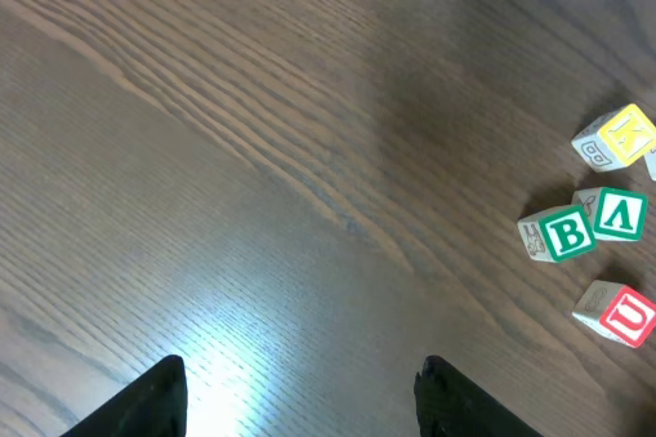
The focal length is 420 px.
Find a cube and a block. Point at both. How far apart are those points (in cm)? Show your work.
Cube: pixel (620, 135), depth ≈ 26.6 cm
Block: pixel (623, 316), depth ≈ 26.5 cm
Gap in the image plane ≈ 11.6 cm
Depth gap = 26.6 - 26.5 = 0.1 cm
Straight-line distance = sqrt(gap in the image plane^2 + depth gap^2) = sqrt(11.6^2 + 0.1^2) = 11.6 cm
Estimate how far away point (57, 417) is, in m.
0.319
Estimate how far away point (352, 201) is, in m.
0.306
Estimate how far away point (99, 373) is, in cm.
31.7
